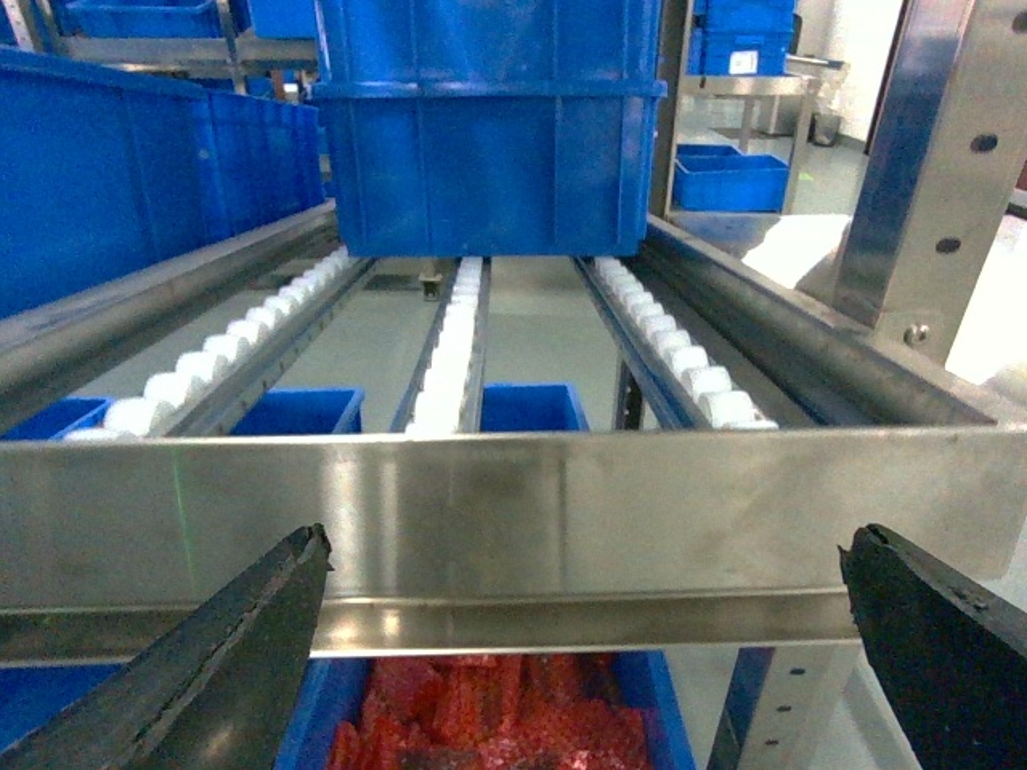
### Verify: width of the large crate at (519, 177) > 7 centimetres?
yes

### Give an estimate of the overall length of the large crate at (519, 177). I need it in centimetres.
It measures roughly 32.1 centimetres.

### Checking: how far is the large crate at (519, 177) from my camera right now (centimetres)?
Somewhere near 64.9 centimetres.

